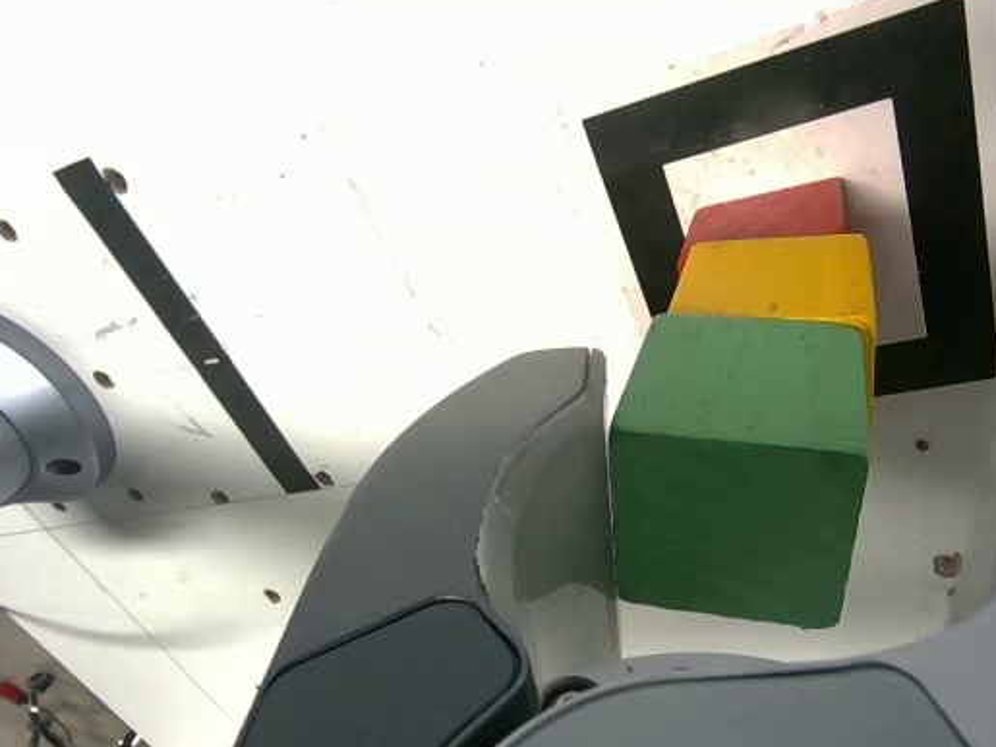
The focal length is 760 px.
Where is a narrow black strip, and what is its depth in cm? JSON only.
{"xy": [171, 308], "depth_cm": 28.8}
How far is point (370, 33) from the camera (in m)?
0.210
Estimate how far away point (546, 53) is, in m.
0.202
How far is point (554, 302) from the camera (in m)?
0.246
